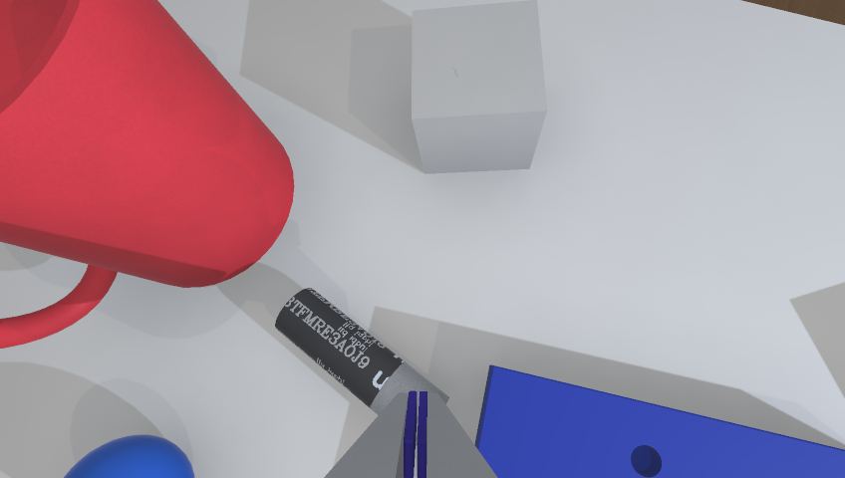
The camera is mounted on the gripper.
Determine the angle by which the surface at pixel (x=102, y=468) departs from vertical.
50°.
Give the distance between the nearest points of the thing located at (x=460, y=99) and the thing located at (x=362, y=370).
0.07 m.
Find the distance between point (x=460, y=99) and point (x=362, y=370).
0.10 m.
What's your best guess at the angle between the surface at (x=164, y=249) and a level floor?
90°.
